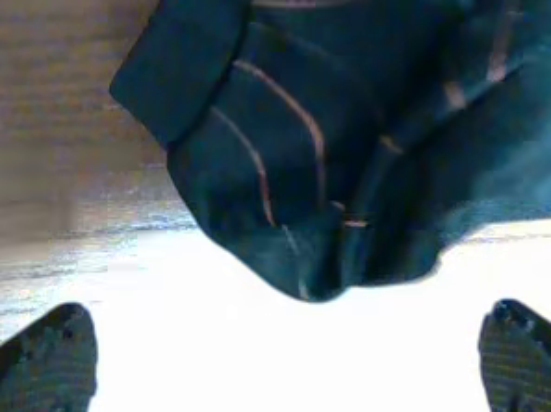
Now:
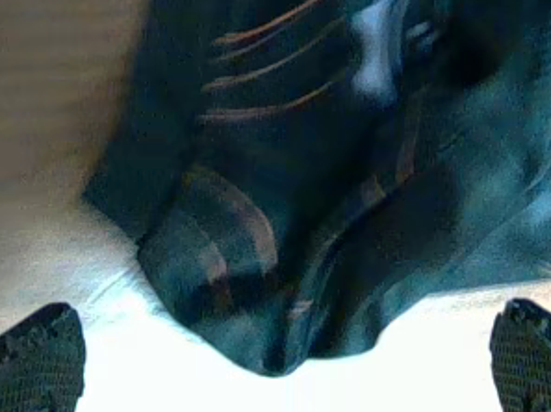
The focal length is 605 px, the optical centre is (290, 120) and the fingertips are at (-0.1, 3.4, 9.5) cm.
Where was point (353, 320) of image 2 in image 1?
[413, 243]
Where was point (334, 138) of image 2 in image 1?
[403, 37]
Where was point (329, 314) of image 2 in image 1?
[387, 236]
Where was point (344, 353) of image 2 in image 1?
[393, 280]
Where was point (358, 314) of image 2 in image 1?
[420, 237]
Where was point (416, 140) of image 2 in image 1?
[511, 35]
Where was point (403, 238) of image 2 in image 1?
[488, 147]
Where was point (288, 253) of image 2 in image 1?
[341, 165]
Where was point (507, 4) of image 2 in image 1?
out of view
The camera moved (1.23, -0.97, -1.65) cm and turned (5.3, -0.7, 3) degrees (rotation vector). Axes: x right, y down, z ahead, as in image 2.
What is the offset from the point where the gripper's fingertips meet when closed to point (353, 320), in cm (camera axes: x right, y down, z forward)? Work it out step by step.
Match in image 1: (413, 243)
Lens distortion: small
With the camera's turn undone = (413, 243) rotated by (-5.3, 0.7, -3) degrees = (432, 296)
Disparity in x = 432 − 353 = 79 px
Pixels from centre = 432 − 290 = 142 px
Depth = (focal length × move right − pixels from centre × move ahead) / disparity = (605 × 1.23 − 142 × (-1.65)) / 79 = (744.15 − (-234.3)) / 79 = 978.45 / 79 = 12.4 cm
Right of the camera = (x − centre x) × depth / focal length = (353 − 290) × 12.4 / 605 = 1.3 cm
Down from the camera = (y − centre y) × depth / focal length = (320 − 120) × 12.4 / 605 = 4.1 cm
Offset = (right, down, depth) − fingertips = (1.3, 4.1, 12.4) − (-0.1, 3.4, 9.5) = (1.4, 0.7, 2.9) cm
Is that point where the fingertips would close? no
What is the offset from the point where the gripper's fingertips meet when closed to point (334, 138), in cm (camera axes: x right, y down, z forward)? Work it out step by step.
Match in image 1: (403, 37)
Lens distortion: small
With the camera's turn undone = (403, 37) rotated by (-5.3, 0.7, -3) degrees = (407, 87)
Disparity in x = 407 − 334 = 73 px
Pixels from centre = 407 − 290 = 117 px
Depth = (focal length × move right − pixels from centre × move ahead) / disparity = (605 × 1.23 − 117 × (-1.65)) / 73 = (744.15 − (-193.05)) / 73 = 937.2 / 73 = 12.8 cm
Right of the camera = (x − centre x) × depth / focal length = (334 − 290) × 12.8 / 605 = 0.9 cm
Down from the camera = (y − centre y) × depth / focal length = (138 − 120) × 12.8 / 605 = 0.4 cm
Offset = (right, down, depth) − fingertips = (0.9, 0.4, 12.8) − (-0.1, 3.4, 9.5) = (1.0, -3.0, 3.3) cm
Is that point where the fingertips would close? no
